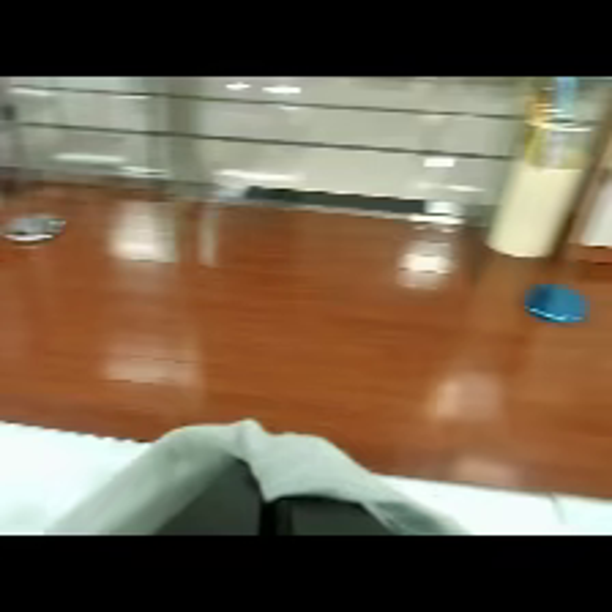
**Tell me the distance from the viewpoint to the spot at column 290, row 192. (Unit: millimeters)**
1262 millimeters.

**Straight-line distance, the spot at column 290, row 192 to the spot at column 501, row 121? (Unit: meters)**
About 0.406 meters.

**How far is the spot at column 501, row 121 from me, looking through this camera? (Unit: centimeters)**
Approximately 111.2 centimeters.

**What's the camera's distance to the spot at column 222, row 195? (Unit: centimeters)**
That's 130.5 centimeters.

